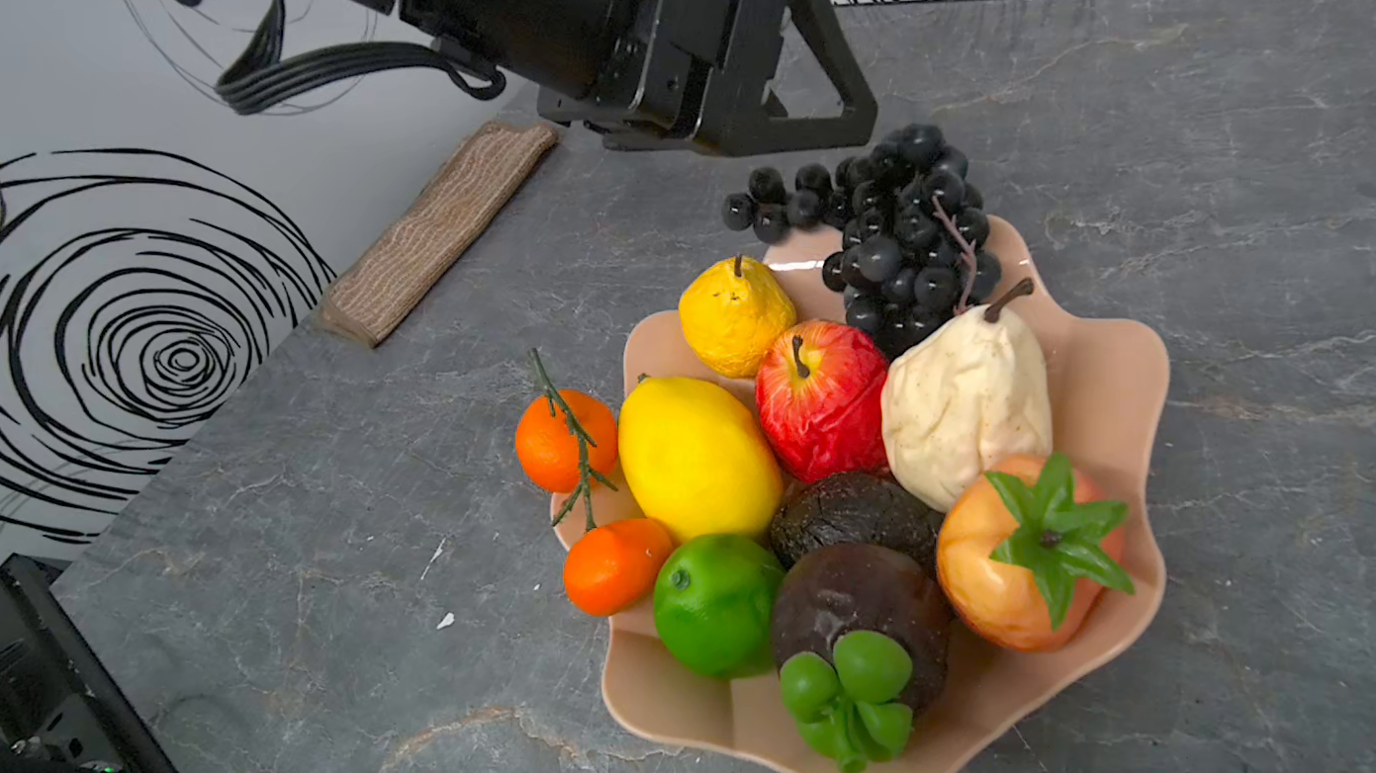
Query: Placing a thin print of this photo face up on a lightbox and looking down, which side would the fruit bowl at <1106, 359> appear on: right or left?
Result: right
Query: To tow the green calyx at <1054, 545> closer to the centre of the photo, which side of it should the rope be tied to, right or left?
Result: left
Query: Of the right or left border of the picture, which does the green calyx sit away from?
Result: left
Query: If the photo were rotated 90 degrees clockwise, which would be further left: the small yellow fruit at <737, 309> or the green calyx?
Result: the green calyx
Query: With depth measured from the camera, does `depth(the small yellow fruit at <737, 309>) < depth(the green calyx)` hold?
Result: no
